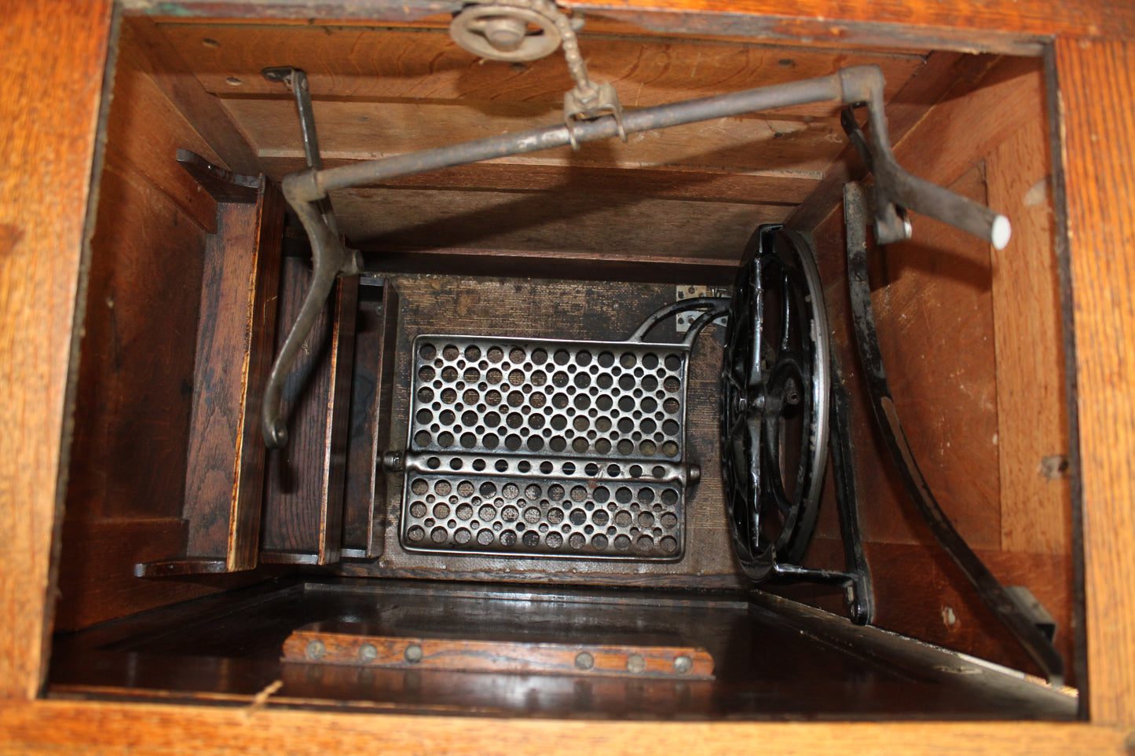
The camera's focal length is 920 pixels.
From the camera's viewpoint, the closer of the long metal rod at (580, 134) and the circular metal ring at (773, 401) is the long metal rod.
From the camera's viewpoint, the closer of the surface at (1000, 71) and the surface at (419, 477) is the surface at (1000, 71).
From the camera's viewpoint, the closer of the surface at (1042, 266) and the cast iron treadle plate is the surface at (1042, 266).
From where the picture was taken, the surface at (696, 551) is about 962 millimetres away.
The direct distance between the cast iron treadle plate at (545, 447) and the circular metal ring at (773, 401) works out to 260 millimetres.
In the real scene, the long metal rod at (580, 134) and the surface at (1000, 71) are separated by 264 millimetres, point to point.
